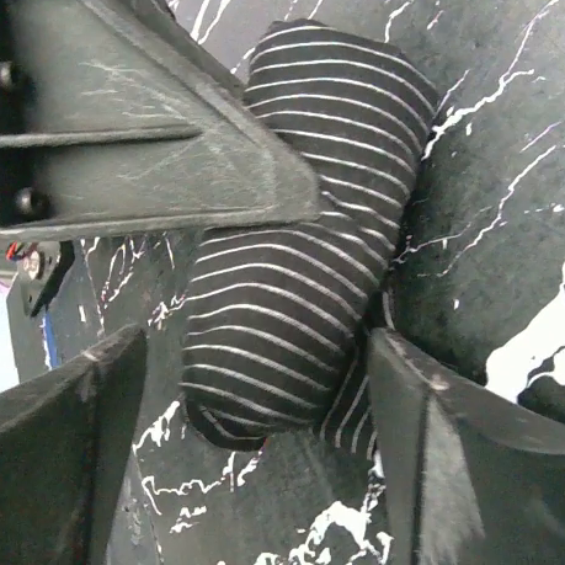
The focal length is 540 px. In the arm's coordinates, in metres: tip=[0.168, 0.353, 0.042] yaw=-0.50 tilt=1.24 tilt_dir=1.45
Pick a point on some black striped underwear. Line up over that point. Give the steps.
Black striped underwear: pixel (284, 282)
Where the gripper would land: (256, 338)
Error right in the image: about 0.020 m
Error up in the image: about 0.012 m
Image right, in the arm's axes = (cos(yaw), sin(yaw)) = (cos(-0.50), sin(-0.50)) = (0.878, -0.479)
Image up, in the arm's axes = (-sin(yaw), cos(yaw)) = (0.479, 0.878)
Move = error right * image right + error up * image up = 0.020 * (0.878, -0.479) + 0.012 * (0.479, 0.878) = (0.023, 0.001) m
New position = tip + move = (0.168, 0.353) + (0.023, 0.001) = (0.191, 0.354) m
Distance to move = sqrt(0.023^2 + 0.001^2) = 0.023 m
Lined up before the move (within 0.02 m)? 0.023 >= 0.02, so no
